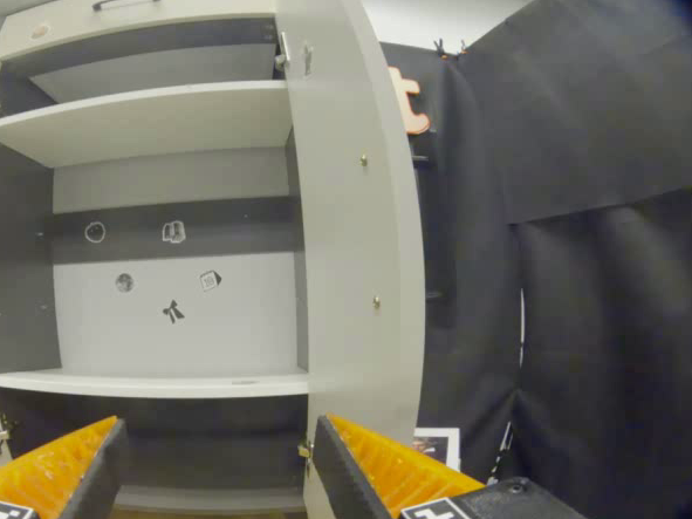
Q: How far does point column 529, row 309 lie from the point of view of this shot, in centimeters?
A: 106.8 centimeters
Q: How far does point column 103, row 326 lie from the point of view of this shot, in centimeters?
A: 62.5 centimeters
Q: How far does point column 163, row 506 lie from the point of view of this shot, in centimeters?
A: 42.4 centimeters
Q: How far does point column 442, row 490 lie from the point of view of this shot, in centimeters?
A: 9.0 centimeters
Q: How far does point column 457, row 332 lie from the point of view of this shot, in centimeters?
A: 107.0 centimeters
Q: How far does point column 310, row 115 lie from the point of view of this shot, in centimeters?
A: 36.7 centimeters
